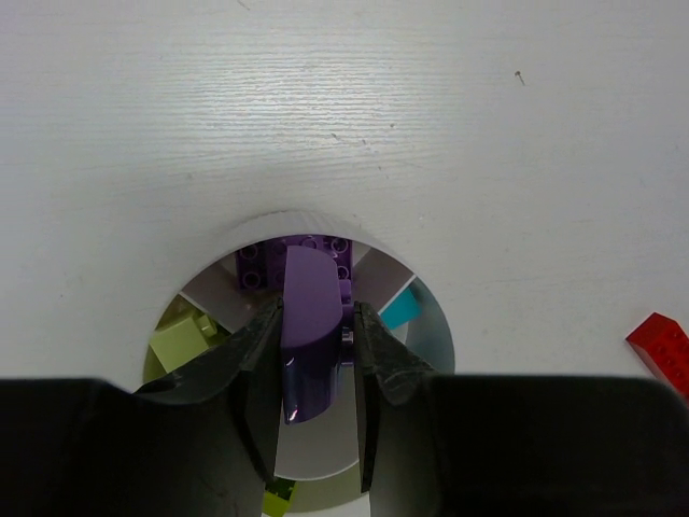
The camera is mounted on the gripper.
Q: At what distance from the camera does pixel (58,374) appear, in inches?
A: 10.7
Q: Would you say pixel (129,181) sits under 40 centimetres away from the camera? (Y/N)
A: Y.
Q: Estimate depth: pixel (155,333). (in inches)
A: 6.6
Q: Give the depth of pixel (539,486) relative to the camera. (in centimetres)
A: 2.9
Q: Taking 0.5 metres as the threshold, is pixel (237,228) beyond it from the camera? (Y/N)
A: N.
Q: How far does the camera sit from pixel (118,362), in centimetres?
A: 27.6
